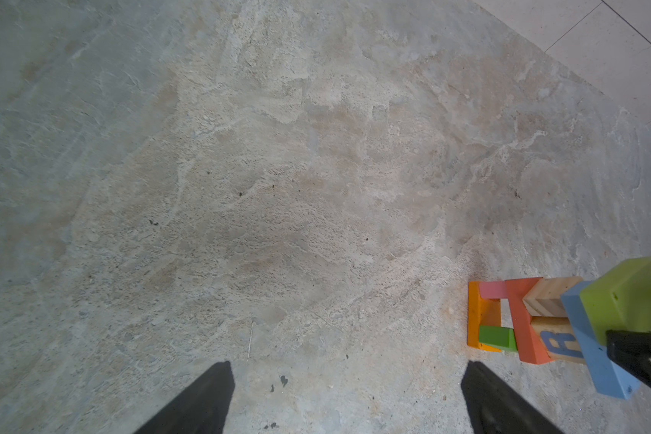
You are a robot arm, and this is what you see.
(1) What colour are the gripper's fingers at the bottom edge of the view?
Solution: Black
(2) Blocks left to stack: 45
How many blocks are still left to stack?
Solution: 45 blocks
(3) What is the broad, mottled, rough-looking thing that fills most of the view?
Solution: It is a stone-like floor surface.
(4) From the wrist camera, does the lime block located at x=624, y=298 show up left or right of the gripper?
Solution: Right.
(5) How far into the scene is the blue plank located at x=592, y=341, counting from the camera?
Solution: 16.0cm.
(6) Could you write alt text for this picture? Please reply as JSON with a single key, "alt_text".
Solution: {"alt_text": "Looking down at a mottled grey stone-like floor, with a stack of colourful blocks at the right edge and two dark gripper fingers at the bottom."}
